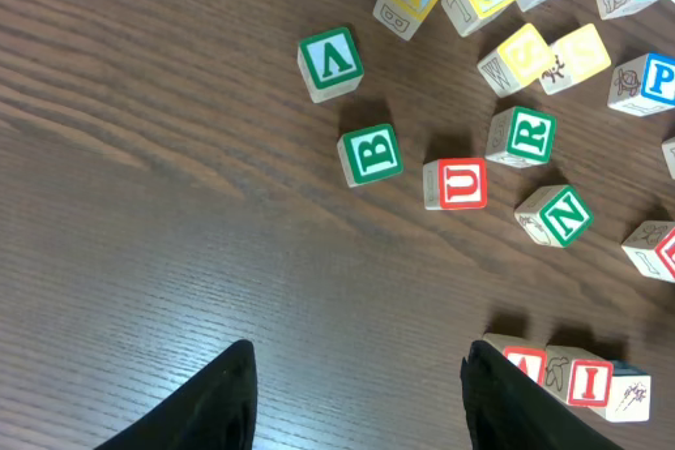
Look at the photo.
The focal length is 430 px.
**Question:** How should I move, left or right, to get my gripper in line with the block @ (555, 217)?
**Answer:** Right.

**Question:** How should I move, left or right, to get my gripper in line with the wooden cube @ (520, 59)?
**Answer:** Right.

**Question:** What advance is still needed to bring the fingertips level with the block @ (555, 217)?
**Answer:** 16.7 centimetres.

